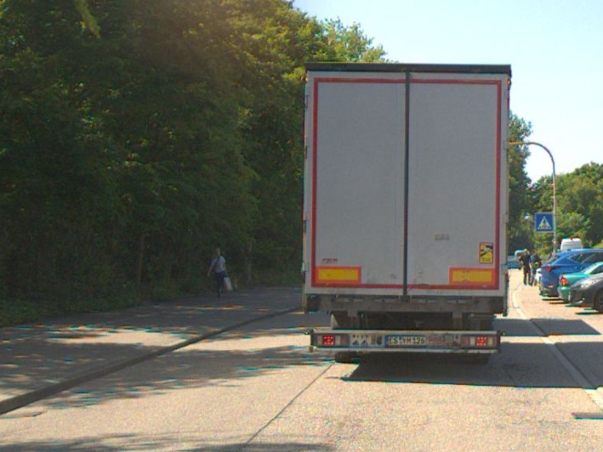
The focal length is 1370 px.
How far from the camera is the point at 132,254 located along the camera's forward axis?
45.3m

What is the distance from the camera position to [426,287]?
1660 cm

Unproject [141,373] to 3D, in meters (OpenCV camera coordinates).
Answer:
(-2.21, 1.98, 19.62)

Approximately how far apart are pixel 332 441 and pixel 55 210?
71.8ft

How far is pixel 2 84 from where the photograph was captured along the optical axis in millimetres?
32082

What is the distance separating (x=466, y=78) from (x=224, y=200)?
30.4 m

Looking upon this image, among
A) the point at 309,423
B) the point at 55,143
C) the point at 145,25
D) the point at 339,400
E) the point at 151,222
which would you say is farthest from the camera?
the point at 151,222

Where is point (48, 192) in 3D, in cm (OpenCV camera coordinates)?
(-576, -72, 3271)

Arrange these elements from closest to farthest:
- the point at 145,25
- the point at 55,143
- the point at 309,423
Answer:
the point at 309,423, the point at 55,143, the point at 145,25

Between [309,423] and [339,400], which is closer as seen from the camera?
[309,423]

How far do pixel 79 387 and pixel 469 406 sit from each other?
5.88 metres

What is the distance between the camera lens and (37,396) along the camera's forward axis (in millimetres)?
16661

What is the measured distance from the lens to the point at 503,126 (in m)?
16.6

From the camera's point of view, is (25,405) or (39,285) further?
(39,285)

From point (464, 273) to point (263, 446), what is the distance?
6.01m

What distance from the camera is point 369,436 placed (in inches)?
460

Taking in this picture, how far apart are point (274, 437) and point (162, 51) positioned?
24.5 metres

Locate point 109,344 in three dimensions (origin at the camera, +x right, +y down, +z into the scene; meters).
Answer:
(-3.29, 1.96, 24.34)

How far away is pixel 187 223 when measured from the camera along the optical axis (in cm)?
4615

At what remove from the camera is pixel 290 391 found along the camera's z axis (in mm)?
15955

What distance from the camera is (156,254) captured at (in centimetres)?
4638

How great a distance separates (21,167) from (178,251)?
18.3 metres

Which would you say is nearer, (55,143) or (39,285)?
(55,143)
